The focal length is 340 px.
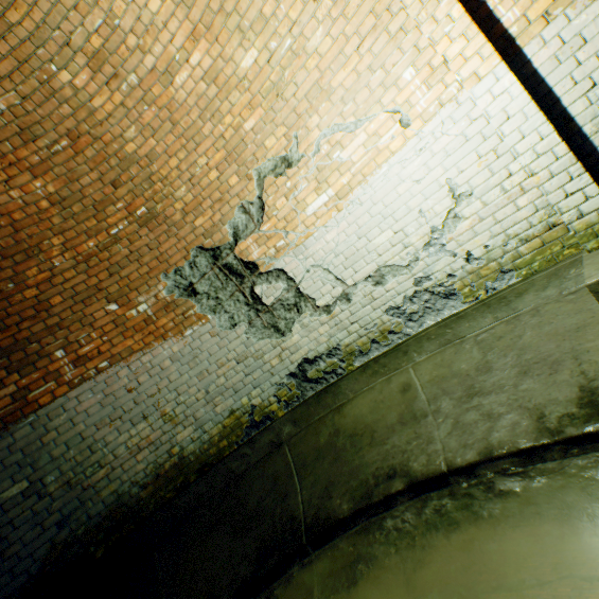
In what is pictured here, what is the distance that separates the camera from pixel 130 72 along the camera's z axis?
3.28 meters

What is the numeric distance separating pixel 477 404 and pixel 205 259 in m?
3.27

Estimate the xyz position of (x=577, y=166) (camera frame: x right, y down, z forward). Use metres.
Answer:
(2.01, -0.95, 2.53)

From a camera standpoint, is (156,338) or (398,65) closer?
(398,65)

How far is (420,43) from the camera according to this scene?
294 cm

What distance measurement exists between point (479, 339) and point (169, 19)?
4053 mm

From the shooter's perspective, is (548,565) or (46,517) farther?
(46,517)

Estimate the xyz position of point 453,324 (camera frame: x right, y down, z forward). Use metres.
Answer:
(1.54, 0.26, 3.43)

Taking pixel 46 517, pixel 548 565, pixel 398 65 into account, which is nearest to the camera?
pixel 548 565

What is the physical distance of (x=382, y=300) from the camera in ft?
12.4

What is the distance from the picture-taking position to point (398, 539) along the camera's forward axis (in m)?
2.20

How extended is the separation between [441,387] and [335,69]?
3.16m

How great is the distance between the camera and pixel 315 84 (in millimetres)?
3384

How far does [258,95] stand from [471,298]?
2.98 metres

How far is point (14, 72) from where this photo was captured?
2.93 m

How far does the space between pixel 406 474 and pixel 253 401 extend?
6.98 ft

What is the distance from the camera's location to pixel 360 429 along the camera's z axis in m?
3.45

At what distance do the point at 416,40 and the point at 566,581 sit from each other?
369cm

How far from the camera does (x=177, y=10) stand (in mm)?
3043

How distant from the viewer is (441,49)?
2.72 meters

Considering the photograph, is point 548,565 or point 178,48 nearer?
point 548,565

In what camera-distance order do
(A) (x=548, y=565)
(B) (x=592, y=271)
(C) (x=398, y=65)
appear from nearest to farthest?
(A) (x=548, y=565)
(B) (x=592, y=271)
(C) (x=398, y=65)

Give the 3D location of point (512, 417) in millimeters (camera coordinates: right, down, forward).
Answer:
(1494, 832, 2390)
